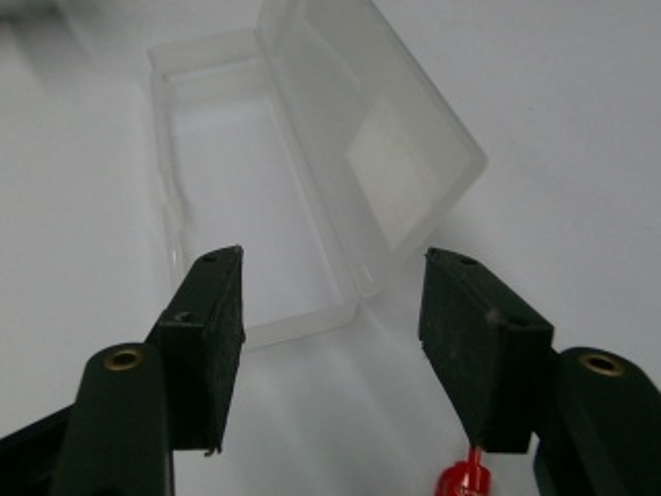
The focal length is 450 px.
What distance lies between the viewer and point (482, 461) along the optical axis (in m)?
0.161

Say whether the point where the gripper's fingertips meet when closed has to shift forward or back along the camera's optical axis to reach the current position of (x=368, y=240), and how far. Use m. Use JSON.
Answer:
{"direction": "forward", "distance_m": 0.073}

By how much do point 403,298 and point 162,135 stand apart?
6.60 inches

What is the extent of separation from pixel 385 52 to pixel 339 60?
0.135 feet

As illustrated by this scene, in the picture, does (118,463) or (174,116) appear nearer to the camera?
(118,463)

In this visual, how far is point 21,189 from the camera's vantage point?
23.3 centimetres

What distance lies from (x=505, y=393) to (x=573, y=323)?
0.451 feet

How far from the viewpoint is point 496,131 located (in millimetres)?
261

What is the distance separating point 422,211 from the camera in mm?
151

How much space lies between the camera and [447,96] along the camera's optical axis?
10.97 inches

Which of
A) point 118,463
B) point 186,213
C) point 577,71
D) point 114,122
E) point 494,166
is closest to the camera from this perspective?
point 118,463

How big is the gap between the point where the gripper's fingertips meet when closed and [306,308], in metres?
0.084

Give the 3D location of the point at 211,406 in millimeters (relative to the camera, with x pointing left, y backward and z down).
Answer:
(20, -73, 26)

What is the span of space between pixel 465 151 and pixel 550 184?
125mm

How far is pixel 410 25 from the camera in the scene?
32.6cm

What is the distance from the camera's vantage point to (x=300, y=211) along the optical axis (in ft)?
0.740

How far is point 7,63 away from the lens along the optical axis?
11.98 inches

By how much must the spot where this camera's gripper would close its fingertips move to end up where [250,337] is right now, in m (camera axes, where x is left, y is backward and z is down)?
(0.031, -0.070, 0.031)

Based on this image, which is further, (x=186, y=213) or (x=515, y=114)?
(x=515, y=114)

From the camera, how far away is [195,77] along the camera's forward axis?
0.957 feet

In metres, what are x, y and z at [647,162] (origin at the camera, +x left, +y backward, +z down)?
(-0.163, -0.247, -0.044)

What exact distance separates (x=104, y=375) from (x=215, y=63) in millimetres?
283

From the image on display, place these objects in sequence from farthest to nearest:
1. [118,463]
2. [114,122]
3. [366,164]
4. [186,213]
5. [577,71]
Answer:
[577,71] → [114,122] → [186,213] → [366,164] → [118,463]

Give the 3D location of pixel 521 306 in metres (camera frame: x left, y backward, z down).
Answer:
(-0.032, -0.078, 0.010)

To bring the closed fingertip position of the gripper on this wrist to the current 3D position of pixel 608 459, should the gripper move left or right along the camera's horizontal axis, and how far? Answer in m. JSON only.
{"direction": "right", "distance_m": 0.033}

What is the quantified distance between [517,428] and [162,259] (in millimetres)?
174

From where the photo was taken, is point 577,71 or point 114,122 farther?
point 577,71
